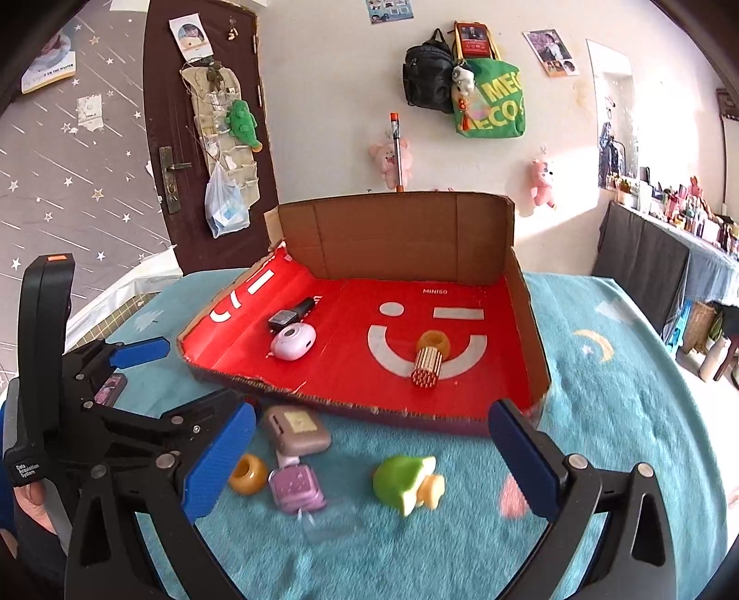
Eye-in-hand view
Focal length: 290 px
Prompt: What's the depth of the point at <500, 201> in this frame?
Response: approx. 31.8 cm

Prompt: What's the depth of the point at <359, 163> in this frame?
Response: approx. 126.6 cm

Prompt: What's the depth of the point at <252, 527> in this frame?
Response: approx. 15.7 cm

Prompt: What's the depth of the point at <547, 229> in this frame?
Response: approx. 121.2 cm

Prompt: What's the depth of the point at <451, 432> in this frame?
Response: approx. 21.0 cm

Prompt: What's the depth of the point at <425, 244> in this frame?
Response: approx. 39.0 cm

